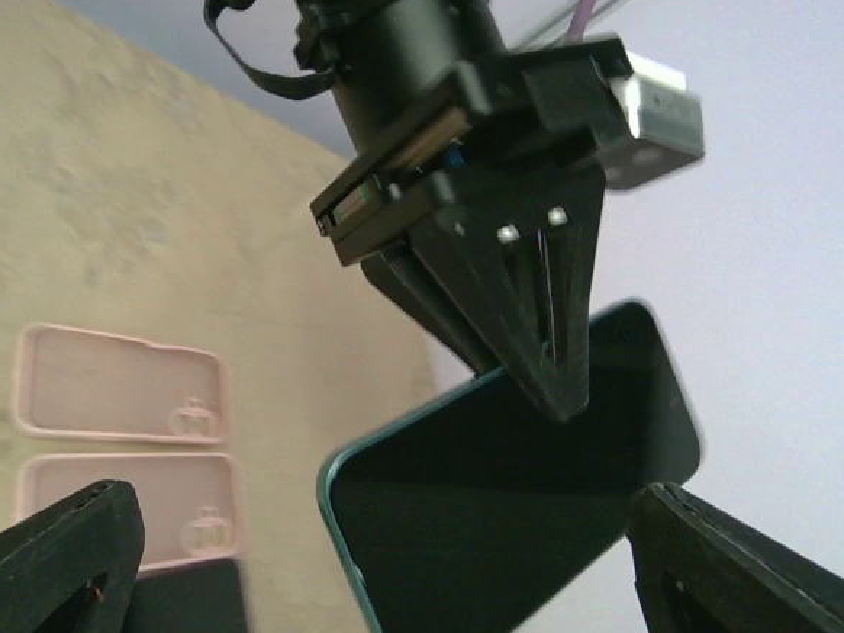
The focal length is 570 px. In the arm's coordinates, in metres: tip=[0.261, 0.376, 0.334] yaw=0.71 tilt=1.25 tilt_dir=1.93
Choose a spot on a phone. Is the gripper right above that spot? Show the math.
Phone: pixel (464, 511)
Going straight down, the gripper lands: left of the image
Error right in the image ≈ 0.067 m
Error up in the image ≈ 0.024 m
Image right, in the arm's axes = (cos(yaw), sin(yaw)) = (cos(0.71), sin(0.71)) = (0.758, 0.652)
Image up, in the arm's axes = (-sin(yaw), cos(yaw)) = (-0.652, 0.758)
Move = error right · image right + error up · image up = 0.067 · (0.758, 0.652) + 0.024 · (-0.652, 0.758) = (0.035, 0.062) m
New position = tip + move = (0.261, 0.376) + (0.035, 0.062) = (0.296, 0.438) m
Length of the move = √(0.035² + 0.062²) = 0.071 m
Lined up (within 0.02 m)? 0.071 ≥ 0.02, so no
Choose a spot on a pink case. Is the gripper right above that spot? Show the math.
Pink case: pixel (94, 385)
Going straight down, the gripper lands: left of the image
Error right in the image ≈ 0.034 m
Error up in the image ≈ 0.166 m
Image right, in the arm's axes = (cos(yaw), sin(yaw)) = (cos(0.71), sin(0.71)) = (0.758, 0.652)
Image up, in the arm's axes = (-sin(yaw), cos(yaw)) = (-0.652, 0.758)
Move = error right · image right + error up · image up = 0.034 · (0.758, 0.652) + 0.166 · (-0.652, 0.758) = (-0.082, 0.148) m
New position = tip + move = (0.261, 0.376) + (-0.082, 0.148) = (0.179, 0.524) m
Length of the move = √((-0.082)² + 0.148²) = 0.169 m
Lined up (within 0.02 m)? 0.169 ≥ 0.02, so no
